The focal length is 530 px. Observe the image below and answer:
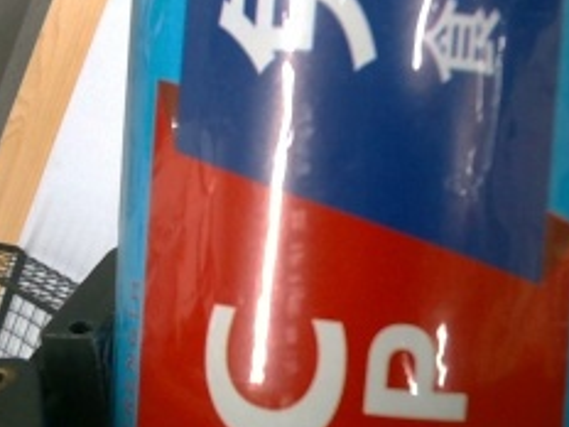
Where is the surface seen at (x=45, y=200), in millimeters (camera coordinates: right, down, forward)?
(-171, -9, 377)

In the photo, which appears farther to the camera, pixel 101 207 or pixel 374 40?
pixel 101 207

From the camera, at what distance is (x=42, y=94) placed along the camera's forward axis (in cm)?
42.7

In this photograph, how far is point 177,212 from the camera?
0.062 m

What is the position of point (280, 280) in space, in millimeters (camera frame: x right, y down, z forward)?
(0, 7, 57)

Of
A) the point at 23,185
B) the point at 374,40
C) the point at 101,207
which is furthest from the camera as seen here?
the point at 23,185

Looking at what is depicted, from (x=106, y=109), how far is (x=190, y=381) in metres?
0.336

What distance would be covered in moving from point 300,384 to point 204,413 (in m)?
0.012

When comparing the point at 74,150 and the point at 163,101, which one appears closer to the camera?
the point at 163,101

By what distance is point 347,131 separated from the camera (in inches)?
2.19

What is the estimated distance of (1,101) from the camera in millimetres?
1425

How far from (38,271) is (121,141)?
10.5 centimetres

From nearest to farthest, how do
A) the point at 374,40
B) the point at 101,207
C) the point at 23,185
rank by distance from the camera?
1. the point at 374,40
2. the point at 101,207
3. the point at 23,185

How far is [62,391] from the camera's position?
75mm

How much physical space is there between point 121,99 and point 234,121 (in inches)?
12.78

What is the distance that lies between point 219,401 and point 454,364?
2.6 centimetres

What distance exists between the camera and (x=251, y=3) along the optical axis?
0.191ft

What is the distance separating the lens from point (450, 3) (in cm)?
5.5

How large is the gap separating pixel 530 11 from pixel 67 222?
0.353 metres

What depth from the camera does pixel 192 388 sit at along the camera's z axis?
0.199 ft

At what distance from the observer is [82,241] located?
0.351 metres

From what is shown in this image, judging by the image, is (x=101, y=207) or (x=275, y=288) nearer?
(x=275, y=288)

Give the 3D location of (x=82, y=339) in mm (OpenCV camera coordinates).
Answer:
(-28, 18, 73)
